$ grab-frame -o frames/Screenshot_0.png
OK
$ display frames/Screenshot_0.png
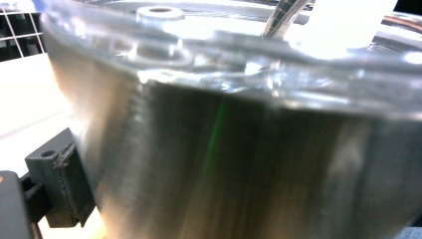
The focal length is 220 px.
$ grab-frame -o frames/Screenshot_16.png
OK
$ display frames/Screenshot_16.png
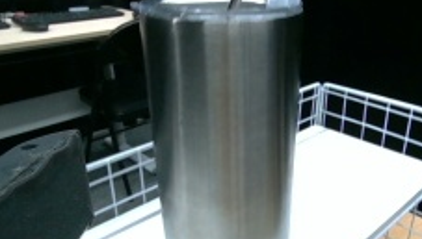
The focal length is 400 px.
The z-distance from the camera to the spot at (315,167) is 14.7 inches.
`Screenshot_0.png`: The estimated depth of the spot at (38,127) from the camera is 9.0 inches.
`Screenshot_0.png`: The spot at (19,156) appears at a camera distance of 7.7 inches.
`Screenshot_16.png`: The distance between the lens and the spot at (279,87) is 8.1 inches.
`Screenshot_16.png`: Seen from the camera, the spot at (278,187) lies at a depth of 9.0 inches.
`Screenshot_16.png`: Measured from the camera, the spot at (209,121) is 8.0 inches away.
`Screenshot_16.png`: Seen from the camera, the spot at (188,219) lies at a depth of 9.2 inches.
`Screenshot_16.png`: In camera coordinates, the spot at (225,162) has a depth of 8.3 inches.
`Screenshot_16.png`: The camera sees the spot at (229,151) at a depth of 8.2 inches.
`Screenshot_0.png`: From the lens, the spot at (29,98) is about 10.7 inches away.
